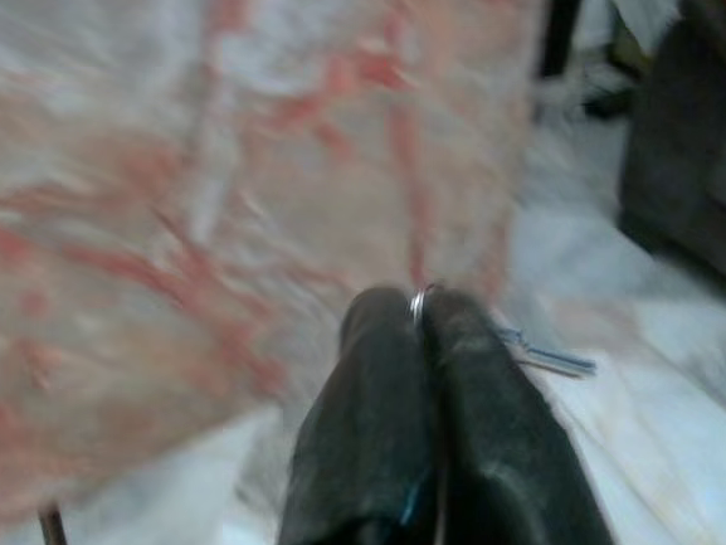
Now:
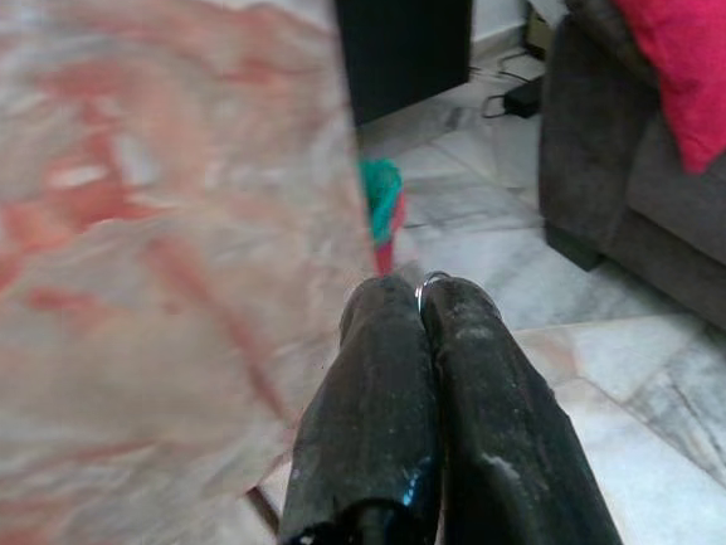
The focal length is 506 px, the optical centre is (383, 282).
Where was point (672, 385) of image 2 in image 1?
[725, 359]
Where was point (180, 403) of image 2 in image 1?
[364, 251]
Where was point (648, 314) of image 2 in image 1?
[708, 296]
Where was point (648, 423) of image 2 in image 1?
[701, 386]
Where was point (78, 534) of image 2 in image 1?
[266, 343]
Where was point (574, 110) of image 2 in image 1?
[669, 104]
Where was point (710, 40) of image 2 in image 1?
out of view
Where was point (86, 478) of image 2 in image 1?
[289, 293]
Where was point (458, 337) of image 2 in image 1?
on the gripper
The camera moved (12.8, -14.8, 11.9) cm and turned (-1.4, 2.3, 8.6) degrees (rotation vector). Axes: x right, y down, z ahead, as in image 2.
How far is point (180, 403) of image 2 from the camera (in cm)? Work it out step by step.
Same point in image 1: (364, 251)
Lens distortion: small
Without the rotation = (364, 251) rotated by (1.4, -2.3, -8.6) degrees = (338, 243)
Parallax in y = 243 - 403 = -160 px
Pixels from centre = 243 - 282 = -39 px
Depth = (focal length × move down - pixels from centre × move ahead) / parallax = (506 × (-14.8) - (-39) × 11.9) / (-160) = (-7488.8 - (-464.1)) / (-160) = -7024.7 / (-160) = 43.9 cm
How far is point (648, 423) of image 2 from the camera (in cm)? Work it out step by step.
Same point in image 1: (701, 386)
Lens distortion: small
Without the rotation = (701, 386) rotated by (1.4, -2.3, -8.6) degrees = (683, 325)
Parallax in y = 325 - 423 = -98 px
Pixels from centre = 325 - 282 = 43 px
Depth = (focal length × move down - pixels from centre × move ahead) / parallax = (506 × (-14.8) - 43 × 11.9) / (-98) = (-7488.8 - 511.7) / (-98) = -8000.5 / (-98) = 81.6 cm
